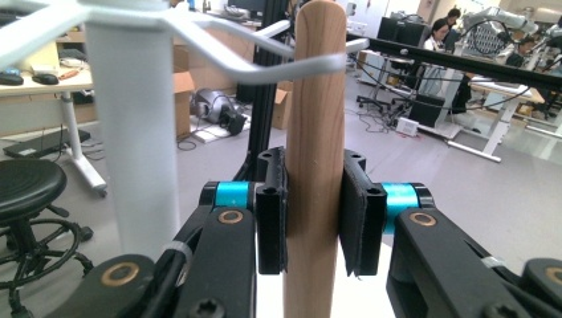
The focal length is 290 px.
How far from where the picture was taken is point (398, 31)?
3.318m

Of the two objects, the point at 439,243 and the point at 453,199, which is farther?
the point at 453,199

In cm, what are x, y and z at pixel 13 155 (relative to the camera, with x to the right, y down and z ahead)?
(-160.5, -1.9, 171.5)

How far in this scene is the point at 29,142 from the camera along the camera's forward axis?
73.16 inches

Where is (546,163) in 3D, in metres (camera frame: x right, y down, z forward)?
(2.765, 0.050, 2.972)

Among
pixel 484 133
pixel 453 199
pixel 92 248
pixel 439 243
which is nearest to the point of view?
pixel 439 243

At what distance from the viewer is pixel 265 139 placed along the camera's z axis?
145.4 centimetres

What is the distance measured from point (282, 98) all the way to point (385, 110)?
156.1cm

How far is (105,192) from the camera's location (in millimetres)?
1554

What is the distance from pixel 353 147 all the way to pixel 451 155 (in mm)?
1025

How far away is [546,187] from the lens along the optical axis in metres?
2.464

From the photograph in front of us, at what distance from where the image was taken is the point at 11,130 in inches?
58.46

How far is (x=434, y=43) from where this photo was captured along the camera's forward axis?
10.988 feet

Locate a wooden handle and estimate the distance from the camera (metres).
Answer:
(316, 164), 0.086 metres

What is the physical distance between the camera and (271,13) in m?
1.186

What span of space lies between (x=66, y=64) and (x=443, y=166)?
9.072 ft

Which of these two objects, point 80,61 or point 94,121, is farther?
point 94,121

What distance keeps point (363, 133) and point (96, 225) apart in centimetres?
241.5
